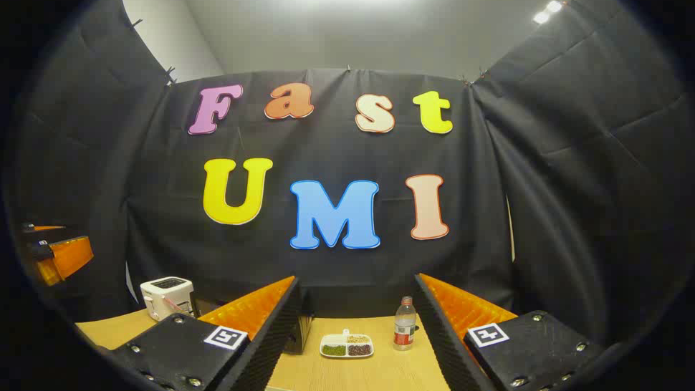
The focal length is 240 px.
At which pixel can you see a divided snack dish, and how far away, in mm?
(346, 345), 558 mm

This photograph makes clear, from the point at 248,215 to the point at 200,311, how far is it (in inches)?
18.87

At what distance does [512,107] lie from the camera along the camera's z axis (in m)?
0.814

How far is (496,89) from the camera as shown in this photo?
0.906m

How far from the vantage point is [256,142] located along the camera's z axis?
94.0 cm

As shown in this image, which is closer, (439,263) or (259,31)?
(439,263)

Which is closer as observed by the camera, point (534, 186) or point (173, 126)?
point (534, 186)

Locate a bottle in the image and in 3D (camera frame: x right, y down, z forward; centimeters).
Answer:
(404, 324), at (15.3, 40.8, 53.4)

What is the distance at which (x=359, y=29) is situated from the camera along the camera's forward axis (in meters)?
1.812

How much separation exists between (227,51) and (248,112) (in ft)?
6.996

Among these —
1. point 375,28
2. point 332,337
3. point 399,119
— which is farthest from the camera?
point 375,28

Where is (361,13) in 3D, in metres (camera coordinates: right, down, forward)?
(0.116, -2.014, 1.583)

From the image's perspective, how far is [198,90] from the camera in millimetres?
1004

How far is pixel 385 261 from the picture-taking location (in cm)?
84.7

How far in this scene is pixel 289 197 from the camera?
889 millimetres

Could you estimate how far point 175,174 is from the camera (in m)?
0.877

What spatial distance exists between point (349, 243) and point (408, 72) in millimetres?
1107

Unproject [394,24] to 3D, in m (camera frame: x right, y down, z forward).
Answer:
(0.455, -1.935, 1.667)

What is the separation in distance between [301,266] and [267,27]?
2634 millimetres

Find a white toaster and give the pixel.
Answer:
[167, 296]
